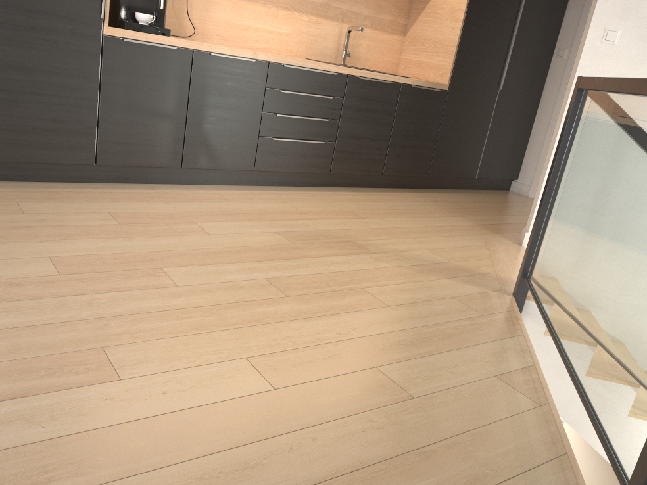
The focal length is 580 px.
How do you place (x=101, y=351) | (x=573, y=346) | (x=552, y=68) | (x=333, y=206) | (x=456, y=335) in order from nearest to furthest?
(x=101, y=351) → (x=573, y=346) → (x=456, y=335) → (x=333, y=206) → (x=552, y=68)

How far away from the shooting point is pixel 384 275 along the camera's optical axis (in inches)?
106

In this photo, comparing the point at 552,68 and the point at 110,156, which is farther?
the point at 552,68

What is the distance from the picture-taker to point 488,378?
6.30 feet

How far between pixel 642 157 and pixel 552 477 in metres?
0.91

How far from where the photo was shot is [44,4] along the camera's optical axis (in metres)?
2.81

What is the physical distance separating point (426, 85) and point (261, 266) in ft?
8.26

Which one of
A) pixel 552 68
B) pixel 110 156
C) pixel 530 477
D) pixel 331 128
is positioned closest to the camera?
pixel 530 477

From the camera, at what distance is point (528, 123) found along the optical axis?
5.27m

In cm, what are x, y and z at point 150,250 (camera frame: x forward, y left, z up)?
(247, 73, -3)

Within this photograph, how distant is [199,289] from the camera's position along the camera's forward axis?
2180 mm

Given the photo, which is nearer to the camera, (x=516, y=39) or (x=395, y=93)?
(x=395, y=93)

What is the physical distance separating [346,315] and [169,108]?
72.0 inches

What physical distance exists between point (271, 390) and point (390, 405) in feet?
1.12

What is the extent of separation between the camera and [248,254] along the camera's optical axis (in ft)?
8.63

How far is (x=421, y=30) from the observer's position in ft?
15.5

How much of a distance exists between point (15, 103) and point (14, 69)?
16 cm

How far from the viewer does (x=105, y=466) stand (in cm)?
124

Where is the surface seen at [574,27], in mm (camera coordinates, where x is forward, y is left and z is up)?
(4975, -2130, 1823)

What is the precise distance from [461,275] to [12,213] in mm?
2111

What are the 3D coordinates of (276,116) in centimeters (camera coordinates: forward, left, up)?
(376, 30, 81)

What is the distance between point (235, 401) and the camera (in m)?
1.55

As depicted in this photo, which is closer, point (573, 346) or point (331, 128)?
point (573, 346)
